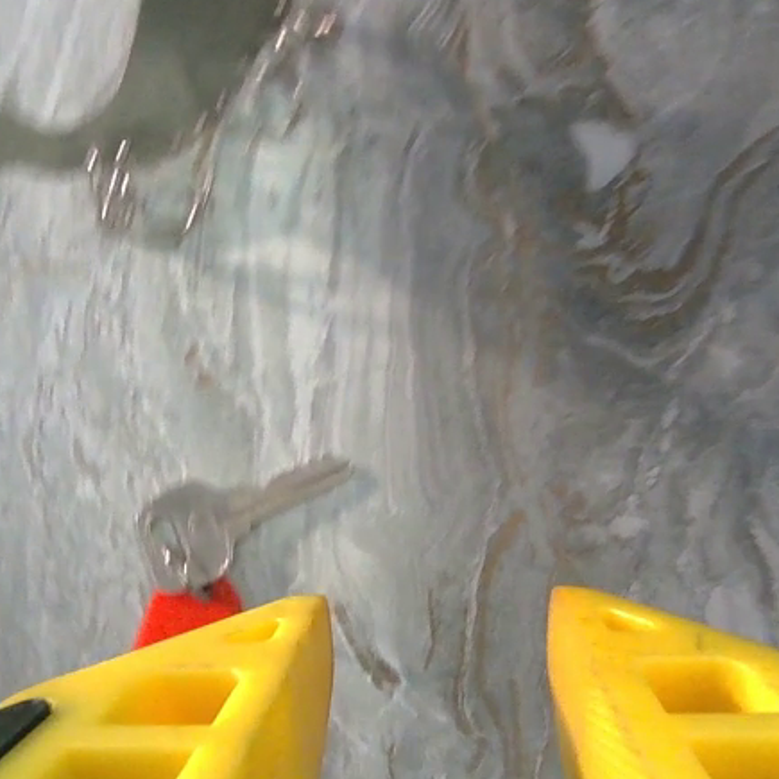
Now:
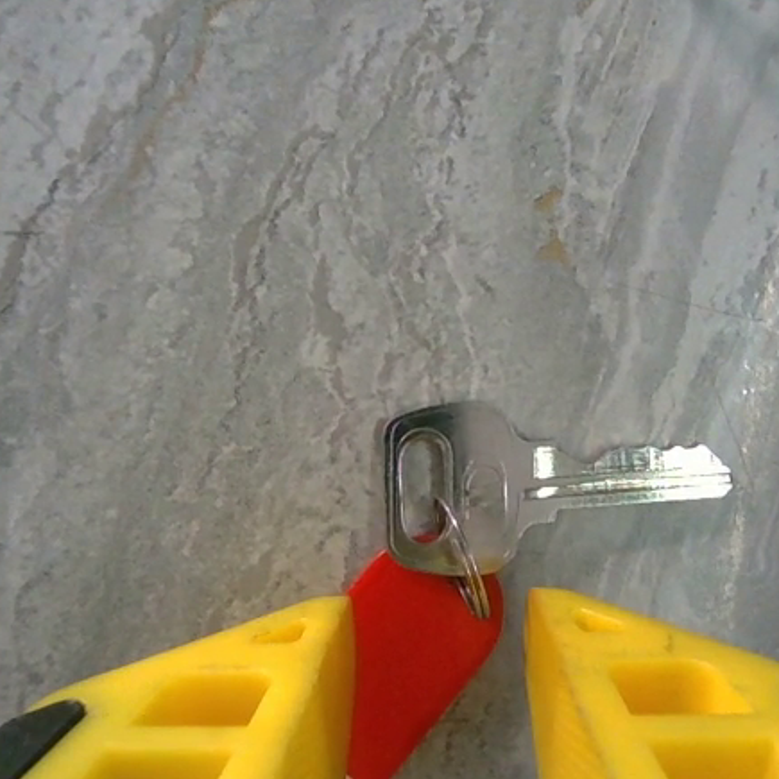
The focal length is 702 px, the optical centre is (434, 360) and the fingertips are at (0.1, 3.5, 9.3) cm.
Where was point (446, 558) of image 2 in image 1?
[193, 577]
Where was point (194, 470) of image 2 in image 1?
[36, 584]
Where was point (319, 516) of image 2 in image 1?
[117, 583]
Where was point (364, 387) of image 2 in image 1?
[120, 498]
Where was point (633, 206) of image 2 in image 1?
[241, 337]
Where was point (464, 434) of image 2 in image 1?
[185, 502]
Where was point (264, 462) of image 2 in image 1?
[75, 564]
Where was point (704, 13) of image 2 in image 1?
[246, 221]
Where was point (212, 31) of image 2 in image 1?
out of view
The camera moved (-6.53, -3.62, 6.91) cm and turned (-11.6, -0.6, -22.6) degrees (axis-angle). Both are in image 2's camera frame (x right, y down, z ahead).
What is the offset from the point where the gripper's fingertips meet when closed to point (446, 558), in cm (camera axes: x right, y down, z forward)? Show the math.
In image 1: (193, 577)
Lens distortion: small
Corrected for the turn = (193, 577) rotated by (11.6, 0.6, 22.6) degrees = (172, 329)
Parallax in x = 172 - 446 = -274 px
Pixels from centre = 172 - 434 = -262 px
Depth = (focal length · move right - pixels from centre · move ahead) / parallax = (702 · (-6.53) - (-262) · 6.91) / (-274) = (-4584.06 - (-1810.42)) / (-274) = -2773.64 / (-274) = 10.1 cm
Right of the camera = (x - centre x) · depth / focal length = (446 - 434) · 10.1 / 702 = 0.2 cm
Down from the camera = (y - centre y) · depth / focal length = (558 - 360) · 10.1 / 702 = 2.8 cm
Offset = (right, down, depth) - fingertips = (0.2, 2.8, 10.1) - (0.1, 3.5, 9.3) = (0.1, -0.7, 0.8) cm
Between the fingers? maybe
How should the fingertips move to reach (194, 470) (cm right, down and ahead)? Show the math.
In image 1: (36, 584)
Lens distortion: small
Corrected for the turn = (36, 584) rotated by (11.6, 0.6, 22.6) degrees = (27, 276)
Parallax in y = 276 - 470 = -194 px
Pixels from centre = 276 - 360 = -84 px
Depth = (focal length · move down - pixels from centre · move ahead) / parallax = (702 · (-3.62) - (-84) · 6.91) / (-194) = (-2541.24 - (-580.44)) / (-194) = -1960.8 / (-194) = 10.1 cm
Right of the camera = (x - centre x) · depth / focal length = (194 - 434) · 10.1 / 702 = -3.5 cm
Down from the camera = (y - centre y) · depth / focal length = (470 - 360) · 10.1 / 702 = 1.6 cm
Offset = (right, down, depth) - fingertips = (-3.5, 1.6, 10.1) - (0.1, 3.5, 9.3) = (-3.6, -1.9, 0.8) cm
Between the fingers? no
